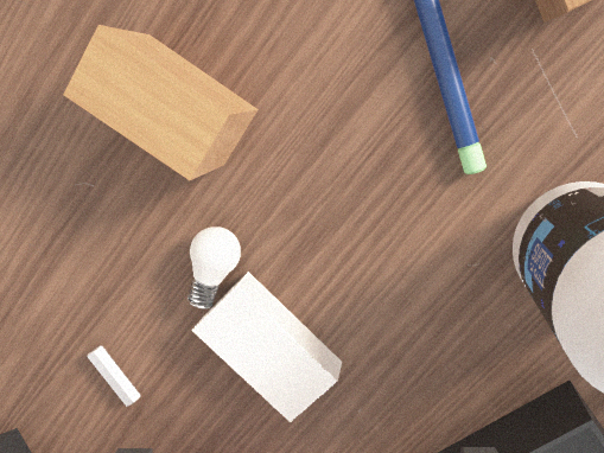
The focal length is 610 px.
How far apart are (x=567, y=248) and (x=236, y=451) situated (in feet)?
0.633

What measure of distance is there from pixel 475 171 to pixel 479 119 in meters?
0.022

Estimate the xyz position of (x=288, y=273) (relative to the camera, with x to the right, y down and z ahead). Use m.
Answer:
(-0.006, 0.021, 0.275)

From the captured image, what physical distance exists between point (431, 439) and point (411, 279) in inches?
3.16

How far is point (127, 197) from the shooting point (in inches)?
11.00

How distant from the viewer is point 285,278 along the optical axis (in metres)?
0.276

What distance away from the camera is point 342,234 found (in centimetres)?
26.7

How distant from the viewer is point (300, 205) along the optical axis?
26.7cm

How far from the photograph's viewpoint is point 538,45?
0.237 metres

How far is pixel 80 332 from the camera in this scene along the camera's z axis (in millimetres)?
299

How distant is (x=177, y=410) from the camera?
30.1 cm

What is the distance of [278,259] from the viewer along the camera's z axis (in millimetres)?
274

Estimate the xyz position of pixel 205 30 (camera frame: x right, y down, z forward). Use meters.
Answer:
(-0.040, -0.081, 0.257)

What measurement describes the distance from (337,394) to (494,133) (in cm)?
13.8
